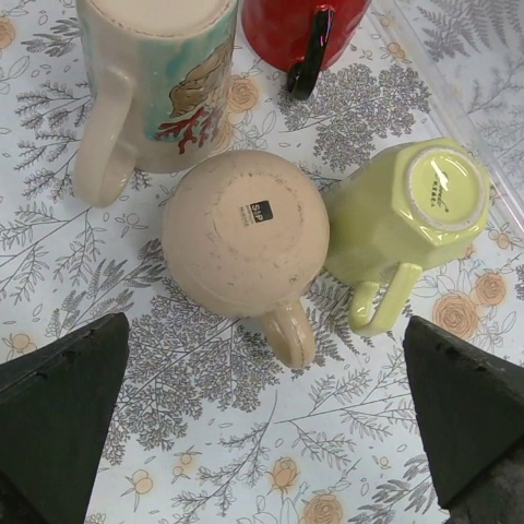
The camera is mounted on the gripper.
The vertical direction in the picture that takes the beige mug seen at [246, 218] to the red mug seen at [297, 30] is up.
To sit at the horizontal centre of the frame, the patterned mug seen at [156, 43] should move right.
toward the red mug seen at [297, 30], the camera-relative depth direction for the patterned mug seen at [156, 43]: farther
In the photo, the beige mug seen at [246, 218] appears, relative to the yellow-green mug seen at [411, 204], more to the left.
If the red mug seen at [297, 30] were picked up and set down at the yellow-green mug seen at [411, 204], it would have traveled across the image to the right.
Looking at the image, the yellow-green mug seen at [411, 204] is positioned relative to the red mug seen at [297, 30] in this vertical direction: down.
